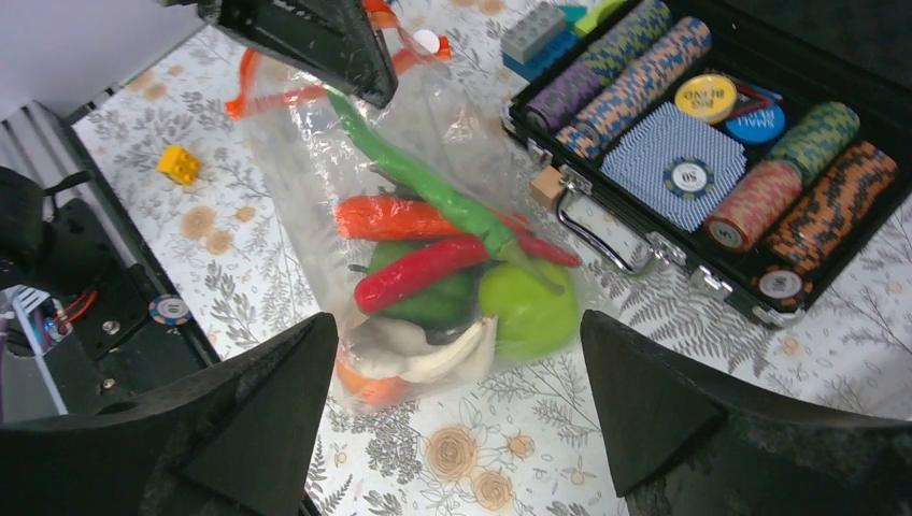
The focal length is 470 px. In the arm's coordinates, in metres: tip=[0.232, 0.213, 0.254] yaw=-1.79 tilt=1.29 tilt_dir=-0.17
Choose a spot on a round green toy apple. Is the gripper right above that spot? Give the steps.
Round green toy apple: pixel (537, 312)
Going straight down, the gripper lands at: (514, 408)
Gap right in the picture ≈ 0.024 m
Gap up in the picture ≈ 0.054 m
Picture right, in the arm's axes = (cos(yaw), sin(yaw)) = (cos(-1.79), sin(-1.79)) = (-0.217, -0.976)
Picture up, in the arm's axes = (-sin(yaw), cos(yaw)) = (0.976, -0.217)
Move = gap right × picture right + gap up × picture up = 0.024 × (-0.217, -0.976) + 0.054 × (0.976, -0.217) = (0.047, -0.035) m
New position = tip + move = (0.232, 0.213) + (0.047, -0.035) = (0.279, 0.178) m
Distance to move = √(0.047² + (-0.035)²) = 0.059 m
Lined up (within 0.02 m)? 0.059 ≥ 0.02, so no
